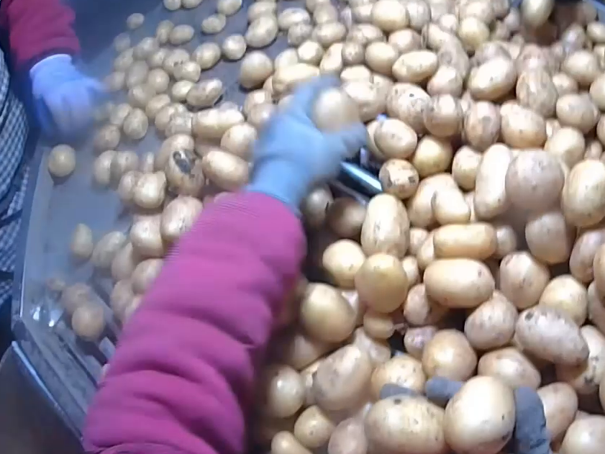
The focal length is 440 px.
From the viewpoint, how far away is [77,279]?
0.561m

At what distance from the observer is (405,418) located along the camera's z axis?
26.4 centimetres

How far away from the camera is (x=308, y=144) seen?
0.396 m

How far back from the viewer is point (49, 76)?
0.606m

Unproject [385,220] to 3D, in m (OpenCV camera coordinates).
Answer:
(0.081, -0.007, 0.430)

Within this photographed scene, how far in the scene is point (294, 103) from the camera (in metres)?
0.420

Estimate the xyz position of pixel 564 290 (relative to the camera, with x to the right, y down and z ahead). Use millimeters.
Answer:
(232, 51, 342)

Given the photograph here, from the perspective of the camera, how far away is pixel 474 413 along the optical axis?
0.770 feet

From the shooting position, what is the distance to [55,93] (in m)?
0.599

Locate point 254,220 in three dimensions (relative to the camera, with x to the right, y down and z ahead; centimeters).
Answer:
(-3.6, -0.5, 33.3)

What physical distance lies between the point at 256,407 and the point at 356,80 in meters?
0.387

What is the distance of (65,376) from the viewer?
47.2 cm

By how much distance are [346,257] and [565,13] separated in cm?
52.8

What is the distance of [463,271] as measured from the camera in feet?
1.168
